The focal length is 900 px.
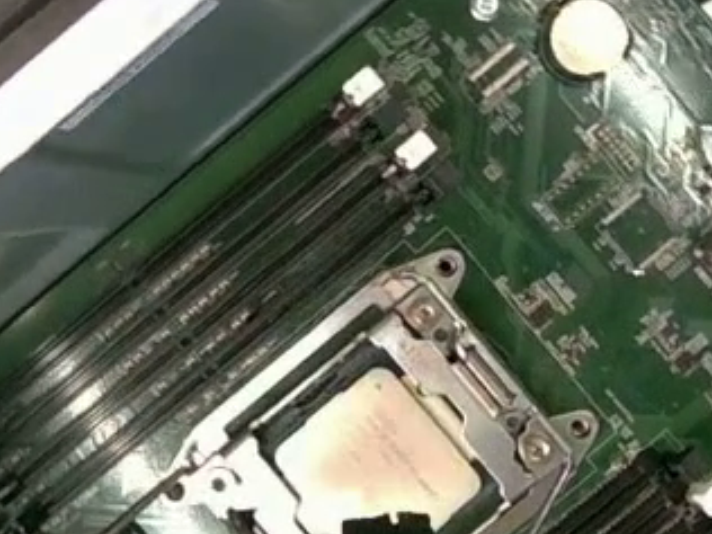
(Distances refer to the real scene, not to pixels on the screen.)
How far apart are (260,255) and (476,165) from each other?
6.2 centimetres

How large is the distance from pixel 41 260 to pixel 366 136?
8.4cm

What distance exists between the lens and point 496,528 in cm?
24.0

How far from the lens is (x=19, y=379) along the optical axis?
23.8 centimetres

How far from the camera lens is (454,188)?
23.7cm

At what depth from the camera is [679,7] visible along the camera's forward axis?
234 mm

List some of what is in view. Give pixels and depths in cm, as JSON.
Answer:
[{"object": "dull silver bracket", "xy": [402, 433], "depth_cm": 23.3}]

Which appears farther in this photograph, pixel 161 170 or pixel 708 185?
pixel 708 185

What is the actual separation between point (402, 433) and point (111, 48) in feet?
0.538

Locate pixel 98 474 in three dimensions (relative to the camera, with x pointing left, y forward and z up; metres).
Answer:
(0.069, 0.240, -0.055)

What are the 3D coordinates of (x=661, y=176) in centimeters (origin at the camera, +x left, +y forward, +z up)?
(-8.1, 23.7, 2.4)

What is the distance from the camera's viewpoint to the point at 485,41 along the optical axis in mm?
234

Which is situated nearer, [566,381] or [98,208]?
[98,208]

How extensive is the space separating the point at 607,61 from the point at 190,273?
0.399ft

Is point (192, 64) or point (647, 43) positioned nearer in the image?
point (192, 64)

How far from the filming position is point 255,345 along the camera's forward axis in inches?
9.34

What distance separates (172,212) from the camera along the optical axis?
0.773 ft

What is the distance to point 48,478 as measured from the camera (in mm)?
240
